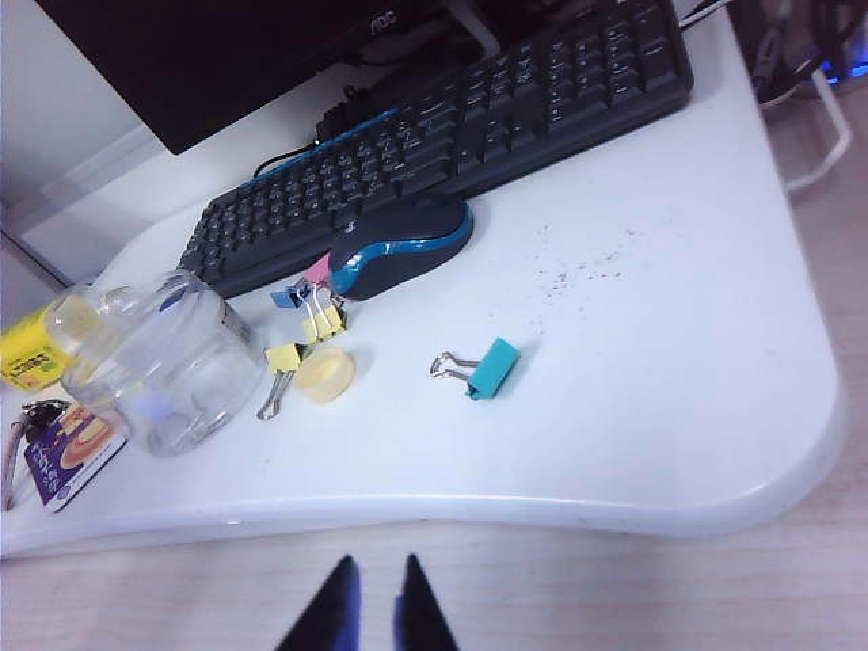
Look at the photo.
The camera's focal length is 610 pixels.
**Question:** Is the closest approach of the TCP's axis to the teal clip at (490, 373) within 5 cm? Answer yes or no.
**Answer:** No

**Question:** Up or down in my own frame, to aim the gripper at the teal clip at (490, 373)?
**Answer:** Down

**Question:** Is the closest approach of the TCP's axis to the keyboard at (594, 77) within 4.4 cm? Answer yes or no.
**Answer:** No

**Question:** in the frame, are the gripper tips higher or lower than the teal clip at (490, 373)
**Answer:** Lower

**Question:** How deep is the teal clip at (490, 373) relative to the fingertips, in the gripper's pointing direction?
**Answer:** Approximately 15.0 cm

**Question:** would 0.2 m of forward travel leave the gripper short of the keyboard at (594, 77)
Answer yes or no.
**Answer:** Yes

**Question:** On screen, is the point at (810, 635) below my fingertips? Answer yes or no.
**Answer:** Yes

